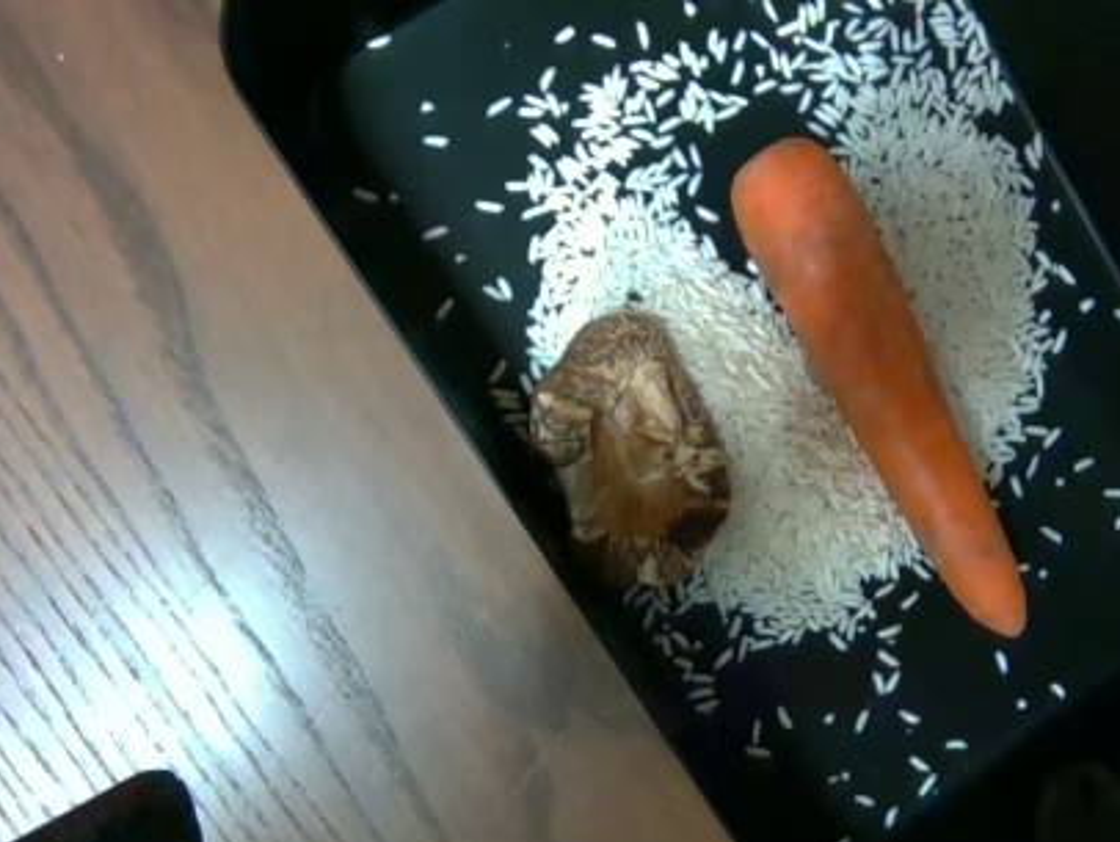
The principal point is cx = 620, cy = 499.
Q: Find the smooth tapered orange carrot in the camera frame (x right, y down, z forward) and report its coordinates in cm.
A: (4.4, -6.2, 20.9)
